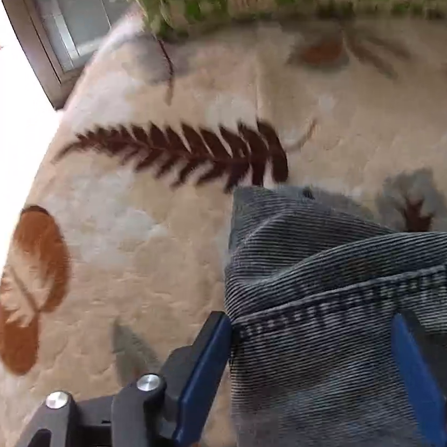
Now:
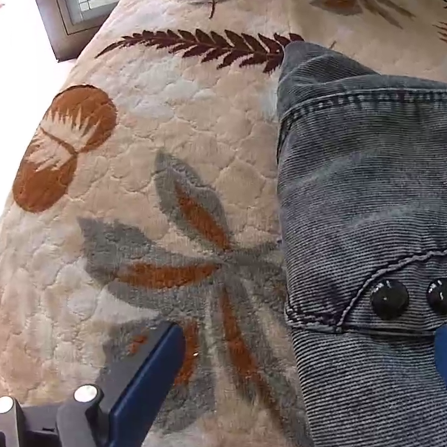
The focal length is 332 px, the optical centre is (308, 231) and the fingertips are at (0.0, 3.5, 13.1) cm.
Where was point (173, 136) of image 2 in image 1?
[128, 300]
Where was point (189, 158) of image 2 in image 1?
[146, 333]
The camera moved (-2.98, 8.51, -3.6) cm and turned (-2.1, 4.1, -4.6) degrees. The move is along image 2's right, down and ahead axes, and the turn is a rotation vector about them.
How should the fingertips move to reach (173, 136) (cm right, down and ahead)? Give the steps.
In image 1: (128, 300)
Lens distortion: too large to triangulate
Depth by eye: about 19.3 cm
Right of the camera: about -8.5 cm
Down from the camera: about -6.1 cm
Offset = (right, down, depth) - fingertips = (-8.5, -6.1, 19.3) - (0.0, 3.5, 13.1) = (-8.5, -9.6, 6.2) cm
Would the fingertips close on that exact spot? no
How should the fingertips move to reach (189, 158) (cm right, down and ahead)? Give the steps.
In image 1: (146, 333)
Lens distortion: too large to triangulate
Depth by eye: about 18.6 cm
Right of the camera: about -7.1 cm
Down from the camera: about -4.4 cm
Offset = (right, down, depth) - fingertips = (-7.1, -4.4, 18.6) - (0.0, 3.5, 13.1) = (-7.1, -7.9, 5.5) cm
Would the fingertips close on that exact spot? no
